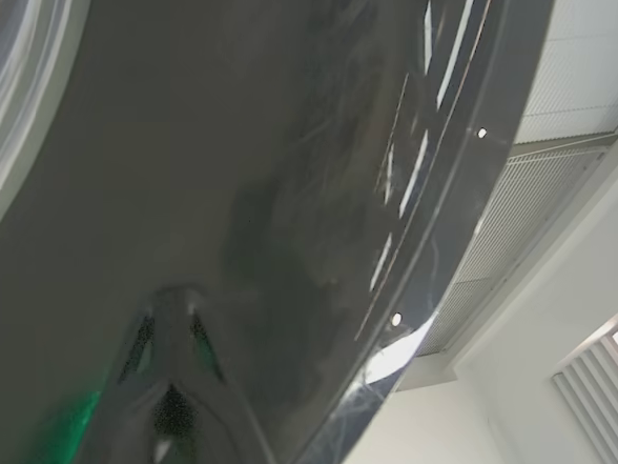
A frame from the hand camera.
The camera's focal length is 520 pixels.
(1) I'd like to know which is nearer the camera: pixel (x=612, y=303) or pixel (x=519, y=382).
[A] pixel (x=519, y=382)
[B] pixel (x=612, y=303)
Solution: B
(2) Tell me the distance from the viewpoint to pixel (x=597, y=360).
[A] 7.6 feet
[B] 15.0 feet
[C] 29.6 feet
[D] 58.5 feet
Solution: A
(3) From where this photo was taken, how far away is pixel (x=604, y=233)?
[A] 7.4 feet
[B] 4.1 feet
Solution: A
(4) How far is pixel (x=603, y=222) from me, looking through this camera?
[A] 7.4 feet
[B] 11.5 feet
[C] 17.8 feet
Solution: A
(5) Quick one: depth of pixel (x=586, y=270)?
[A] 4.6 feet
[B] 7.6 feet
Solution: B
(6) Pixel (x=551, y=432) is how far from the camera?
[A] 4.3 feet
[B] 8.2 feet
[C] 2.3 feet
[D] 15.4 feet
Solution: B
